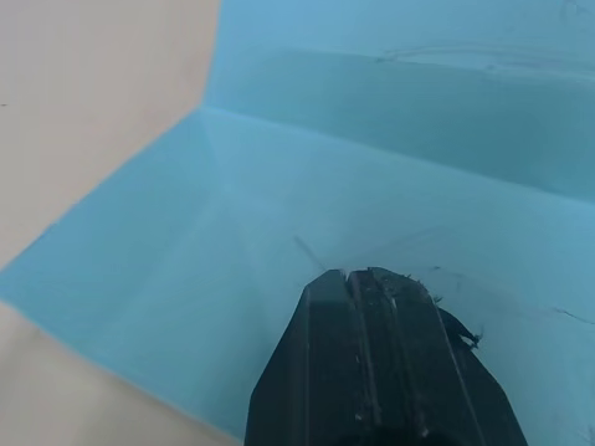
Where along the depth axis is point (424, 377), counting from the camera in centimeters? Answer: 5.9cm
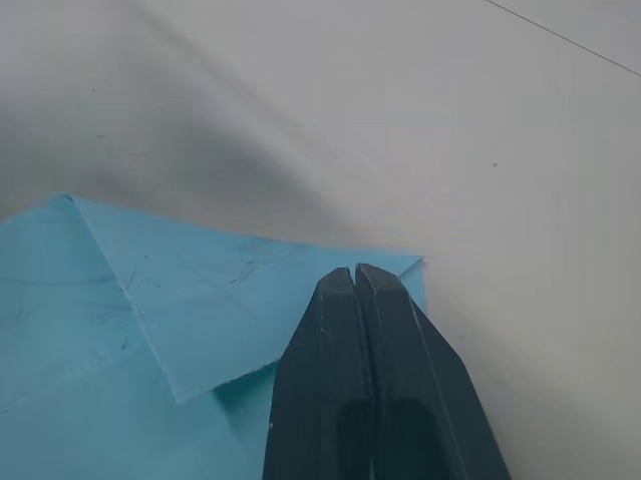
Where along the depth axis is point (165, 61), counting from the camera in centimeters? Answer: 18.7cm
